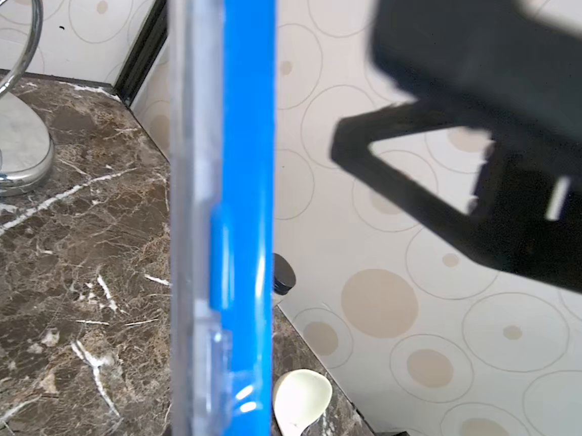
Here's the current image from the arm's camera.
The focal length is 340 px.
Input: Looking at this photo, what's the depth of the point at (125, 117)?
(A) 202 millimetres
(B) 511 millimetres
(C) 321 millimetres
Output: (B)
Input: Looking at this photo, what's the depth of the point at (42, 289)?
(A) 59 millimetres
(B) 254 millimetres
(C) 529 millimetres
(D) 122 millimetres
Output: (B)
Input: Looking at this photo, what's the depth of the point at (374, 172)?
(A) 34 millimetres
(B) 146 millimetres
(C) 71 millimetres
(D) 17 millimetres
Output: (B)
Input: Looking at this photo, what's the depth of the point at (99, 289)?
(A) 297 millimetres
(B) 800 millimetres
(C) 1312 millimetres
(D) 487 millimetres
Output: (A)
